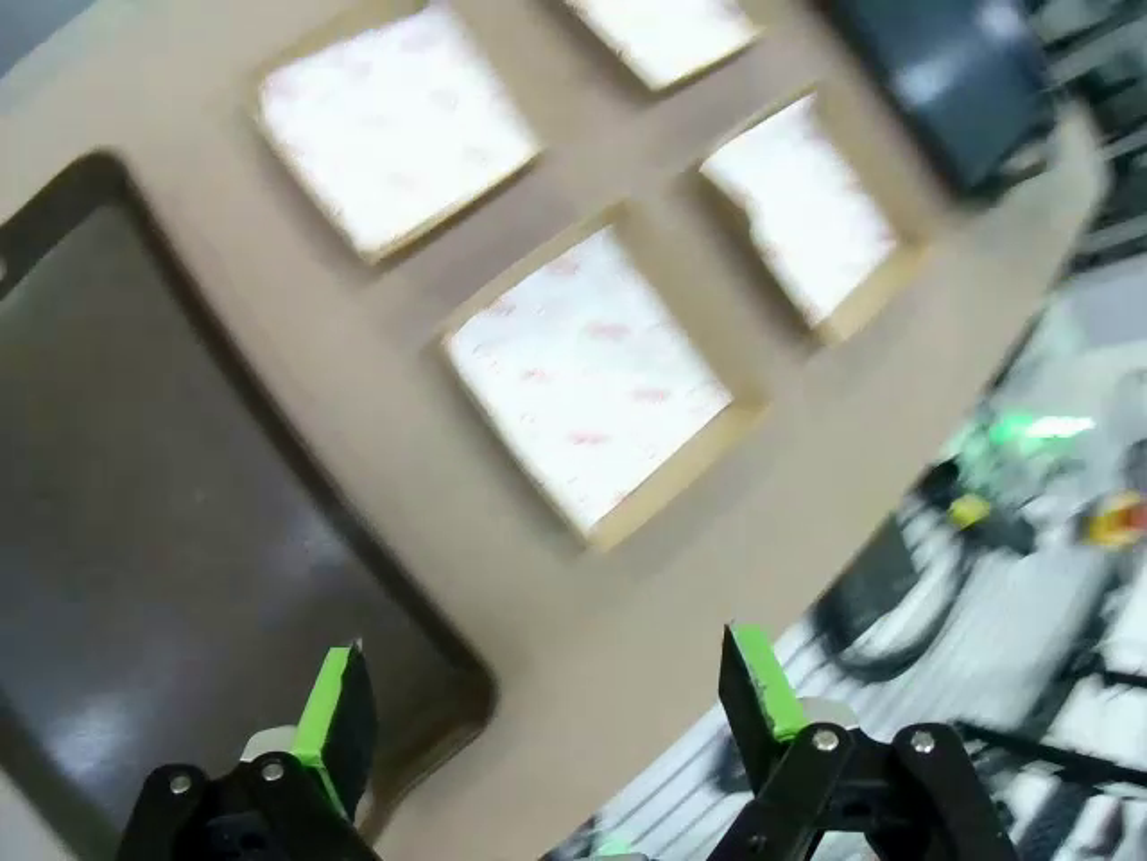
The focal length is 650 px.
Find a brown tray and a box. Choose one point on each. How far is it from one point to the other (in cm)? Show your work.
Brown tray: at (189, 565), depth ≈ 29.7 cm
Box: at (606, 368), depth ≈ 36.6 cm
Difference across the image ≈ 24.4 cm
Depth difference = 36.6 − 29.7 = 6.9 cm
Straight-line distance = √(difference across the image² + depth difference²) = √(24.4² + 6.9²) = 25.4 cm
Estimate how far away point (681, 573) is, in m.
0.376
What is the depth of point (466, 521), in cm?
34.3
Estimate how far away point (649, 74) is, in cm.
37.8
